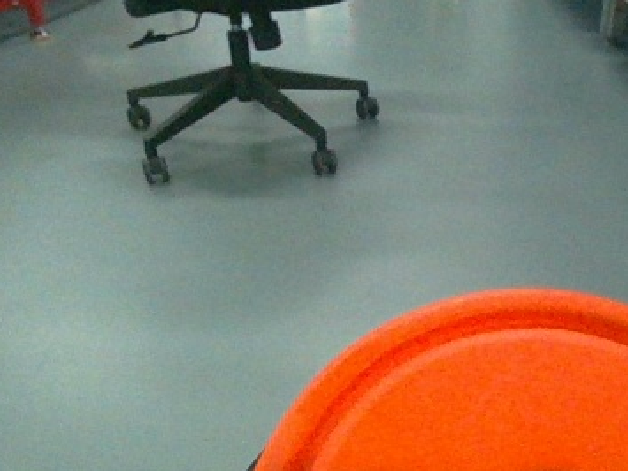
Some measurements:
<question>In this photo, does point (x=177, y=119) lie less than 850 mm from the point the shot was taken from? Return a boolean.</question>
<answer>False</answer>
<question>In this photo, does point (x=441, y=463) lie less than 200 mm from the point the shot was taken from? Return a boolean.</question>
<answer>True</answer>
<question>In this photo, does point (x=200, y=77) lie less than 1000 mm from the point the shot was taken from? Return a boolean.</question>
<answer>False</answer>
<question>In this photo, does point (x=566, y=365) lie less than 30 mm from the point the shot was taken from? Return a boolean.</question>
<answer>False</answer>
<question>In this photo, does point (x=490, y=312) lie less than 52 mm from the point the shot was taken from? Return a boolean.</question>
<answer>False</answer>
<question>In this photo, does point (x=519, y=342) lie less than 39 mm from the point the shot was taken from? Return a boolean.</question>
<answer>False</answer>
